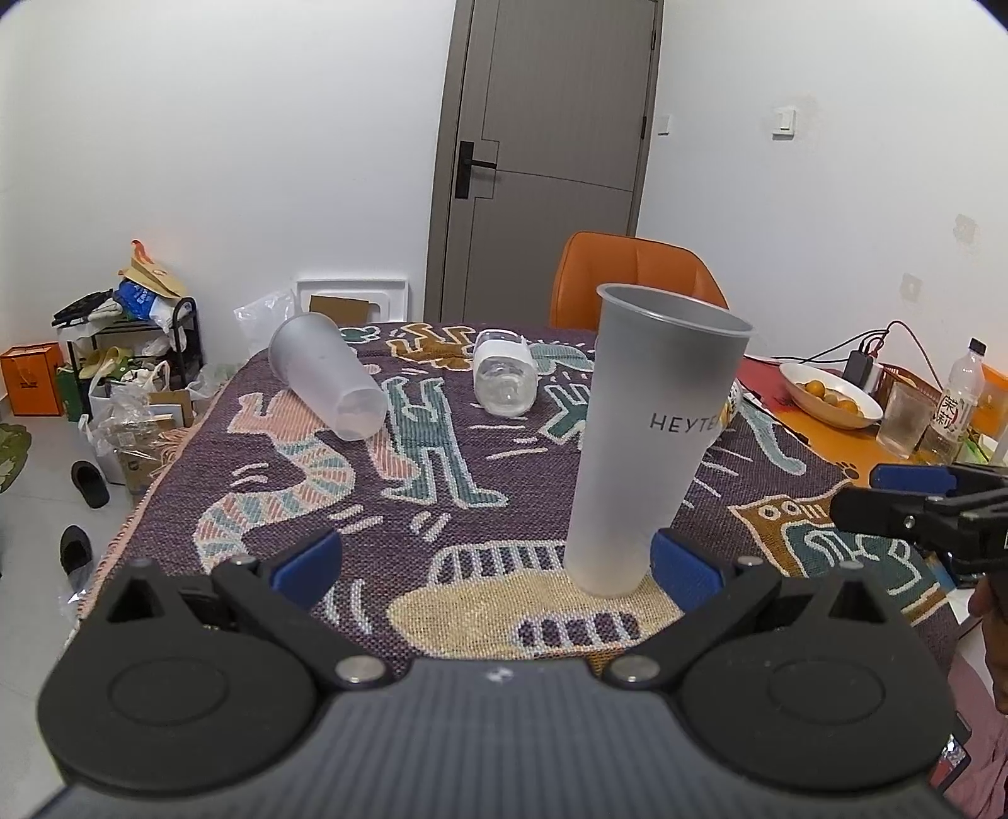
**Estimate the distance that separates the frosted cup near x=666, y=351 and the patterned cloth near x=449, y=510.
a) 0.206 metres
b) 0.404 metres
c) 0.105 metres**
a) 0.206 metres

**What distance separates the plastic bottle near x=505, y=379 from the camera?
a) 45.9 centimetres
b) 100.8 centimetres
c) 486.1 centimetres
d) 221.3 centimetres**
a) 45.9 centimetres

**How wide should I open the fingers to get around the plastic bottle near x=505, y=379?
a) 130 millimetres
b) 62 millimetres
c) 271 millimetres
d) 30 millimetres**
b) 62 millimetres

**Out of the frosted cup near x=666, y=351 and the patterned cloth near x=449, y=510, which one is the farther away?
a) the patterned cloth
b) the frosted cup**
a) the patterned cloth

